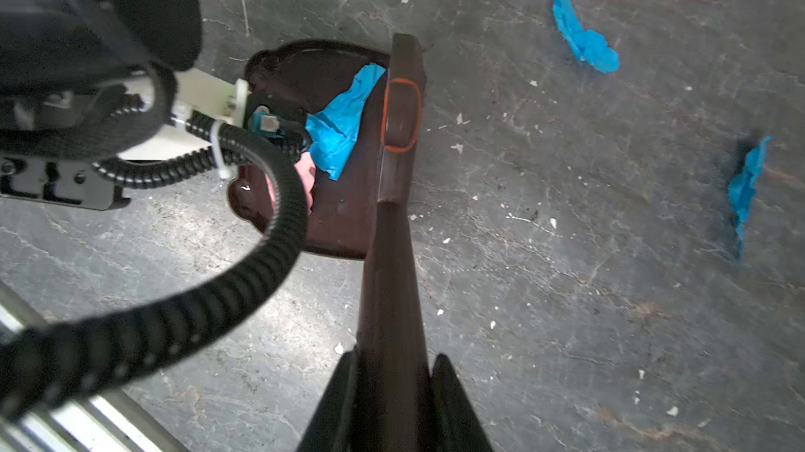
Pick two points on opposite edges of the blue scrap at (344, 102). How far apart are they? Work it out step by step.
Physical size ≈ 8.8 cm
Opposite edges: (315, 164), (361, 68)
Size in the image = √((361 − 315)² + (164 − 68)²) = 106 px
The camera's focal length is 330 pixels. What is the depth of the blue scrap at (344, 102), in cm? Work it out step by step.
Distance = focal length × physical size / size in the image = 330 × 8.8 / 106 = 27.4 cm
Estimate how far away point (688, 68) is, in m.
0.31
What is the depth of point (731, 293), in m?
0.31
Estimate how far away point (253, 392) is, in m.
0.29
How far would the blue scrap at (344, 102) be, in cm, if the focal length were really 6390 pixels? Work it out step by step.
Distance = focal length × physical size / size in the image = 6390 × 8.8 / 106 = 530.5 cm
